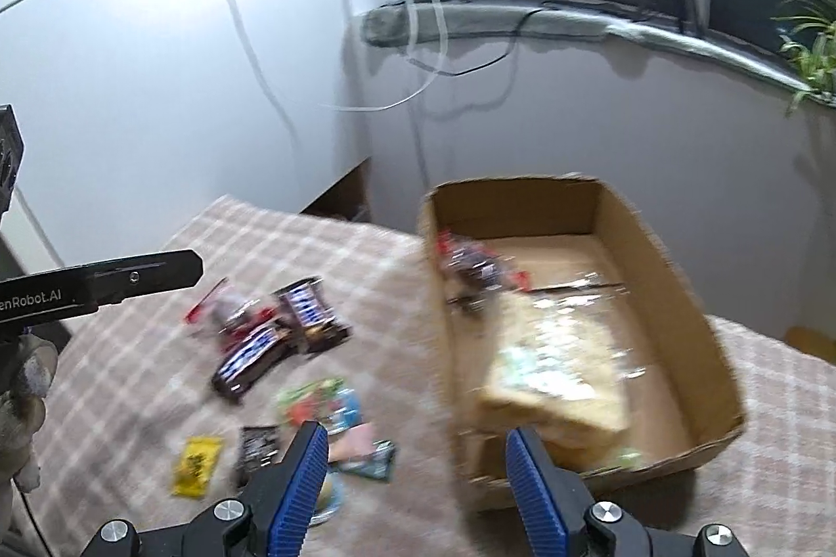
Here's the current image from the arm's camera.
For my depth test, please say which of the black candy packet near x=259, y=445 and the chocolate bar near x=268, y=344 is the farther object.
The chocolate bar
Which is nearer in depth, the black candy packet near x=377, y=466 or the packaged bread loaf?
The packaged bread loaf
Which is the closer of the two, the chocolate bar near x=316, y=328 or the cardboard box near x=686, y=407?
The cardboard box
